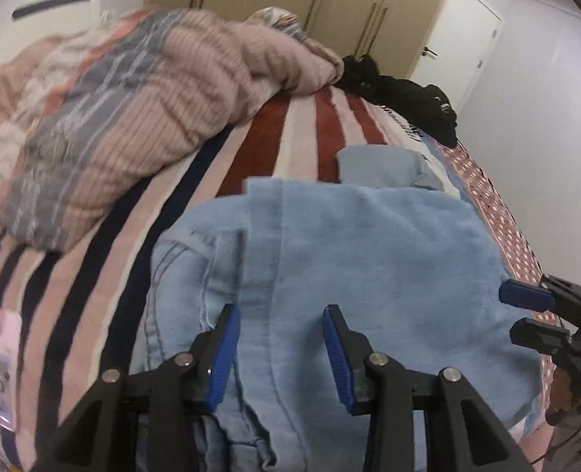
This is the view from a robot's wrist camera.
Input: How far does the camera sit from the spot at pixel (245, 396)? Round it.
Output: About 10 centimetres
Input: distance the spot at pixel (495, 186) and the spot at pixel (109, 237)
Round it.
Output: About 270 centimetres
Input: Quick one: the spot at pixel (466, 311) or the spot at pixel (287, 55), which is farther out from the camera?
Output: The spot at pixel (287, 55)
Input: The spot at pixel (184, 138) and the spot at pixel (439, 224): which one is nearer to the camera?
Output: The spot at pixel (439, 224)
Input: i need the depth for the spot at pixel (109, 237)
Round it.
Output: About 26 centimetres
